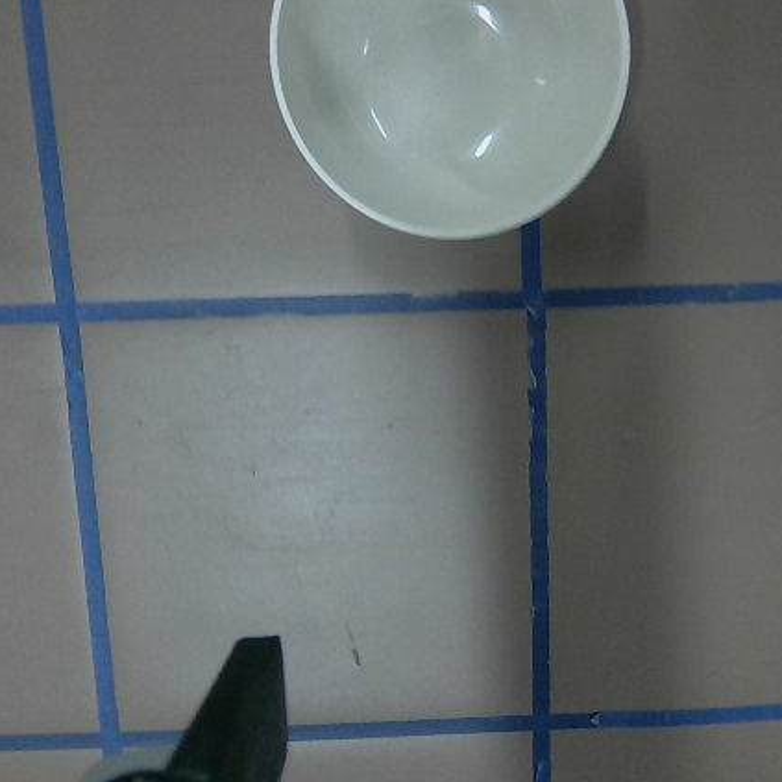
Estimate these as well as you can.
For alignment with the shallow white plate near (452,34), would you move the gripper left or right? Left.
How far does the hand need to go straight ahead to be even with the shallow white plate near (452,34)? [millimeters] 285 millimeters.
